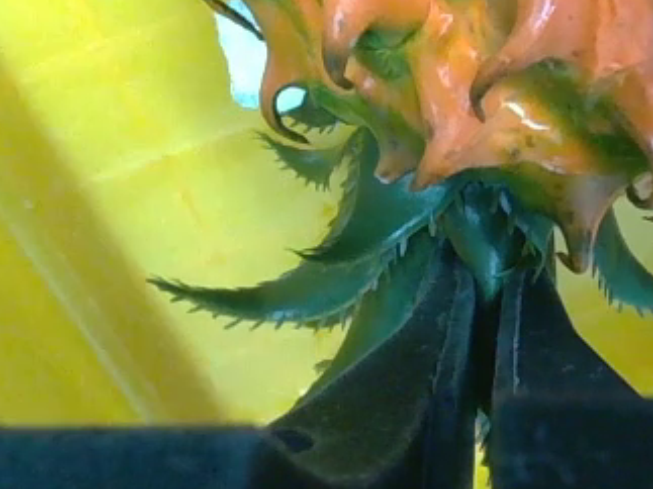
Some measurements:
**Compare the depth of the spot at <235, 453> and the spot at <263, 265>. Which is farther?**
The spot at <263, 265>

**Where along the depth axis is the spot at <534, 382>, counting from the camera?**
88 millimeters

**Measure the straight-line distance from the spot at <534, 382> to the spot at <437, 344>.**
17 millimeters

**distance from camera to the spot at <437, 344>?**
104 millimeters

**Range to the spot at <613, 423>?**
33 millimeters

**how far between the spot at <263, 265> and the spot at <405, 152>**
113 millimeters

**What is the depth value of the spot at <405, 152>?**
100 millimeters

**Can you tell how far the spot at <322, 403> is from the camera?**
90 millimeters

